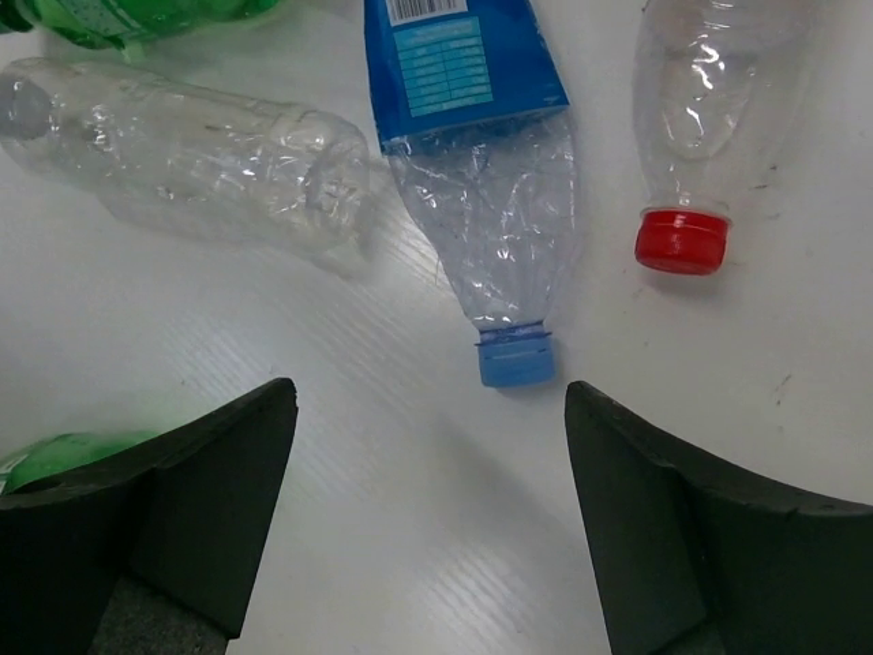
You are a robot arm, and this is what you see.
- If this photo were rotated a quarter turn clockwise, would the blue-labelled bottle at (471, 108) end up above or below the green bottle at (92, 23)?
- below
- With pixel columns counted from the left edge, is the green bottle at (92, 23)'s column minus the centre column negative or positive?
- negative
